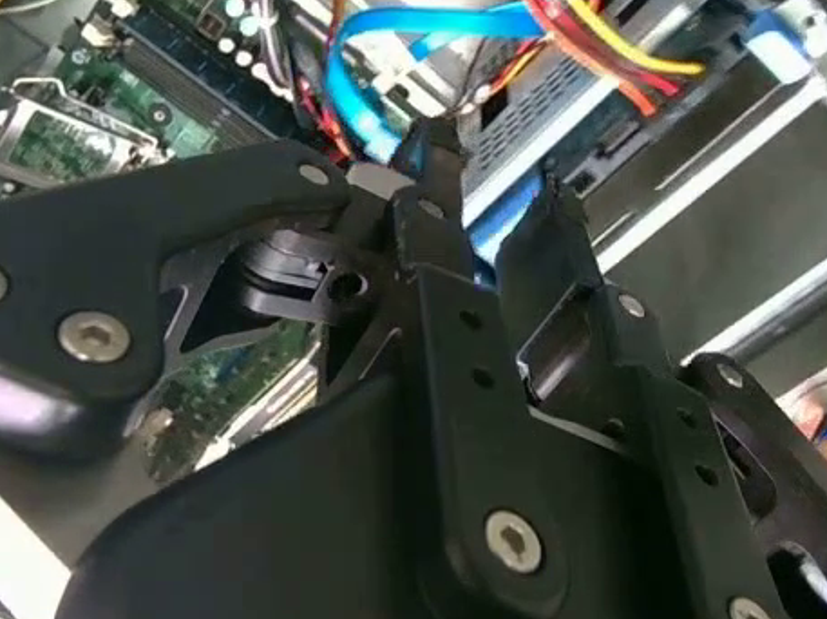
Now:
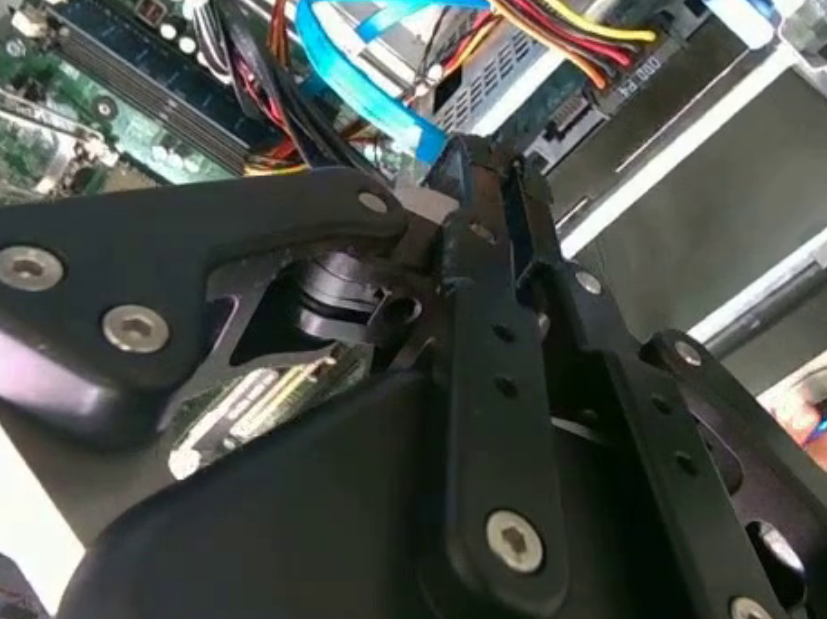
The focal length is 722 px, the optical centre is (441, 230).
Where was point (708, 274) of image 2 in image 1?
[732, 285]
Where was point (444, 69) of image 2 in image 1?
[490, 89]
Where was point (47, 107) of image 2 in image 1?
[107, 112]
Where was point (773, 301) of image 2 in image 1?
[797, 310]
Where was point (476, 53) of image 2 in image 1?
[521, 76]
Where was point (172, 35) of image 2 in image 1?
[230, 48]
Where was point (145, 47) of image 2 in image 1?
[205, 59]
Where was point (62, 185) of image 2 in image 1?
hidden
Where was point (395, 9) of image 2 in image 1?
[444, 34]
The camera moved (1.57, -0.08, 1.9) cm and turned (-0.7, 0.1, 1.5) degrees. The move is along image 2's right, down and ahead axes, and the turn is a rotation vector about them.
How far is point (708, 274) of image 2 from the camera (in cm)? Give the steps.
Same point in image 1: (732, 285)
Lens distortion: small
With the camera's turn undone = (732, 285) rotated by (0.7, -0.1, -1.5) degrees = (732, 268)
Shift in x = 732 - 708 = 24 px
Pixels from centre = 732 - 441 = 291 px
Depth = (focal length · move right - pixels from centre · move ahead) / shift = (722 · 1.57 - 291 · 1.9) / 24 = (1133.54 - 552.9) / 24 = 580.64 / 24 = 24.2 cm
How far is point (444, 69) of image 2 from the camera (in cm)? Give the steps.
Same point in image 1: (490, 89)
Lens distortion: small
With the camera's turn undone = (490, 89) rotated by (0.7, -0.1, -1.5) degrees = (485, 79)
Shift in x = 485 - 444 = 41 px
Pixels from centre = 485 - 441 = 44 px
Depth = (focal length · move right - pixels from centre · move ahead) / shift = (722 · 1.57 - 44 · 1.9) / 41 = (1133.54 - 83.6) / 41 = 1049.94 / 41 = 25.6 cm
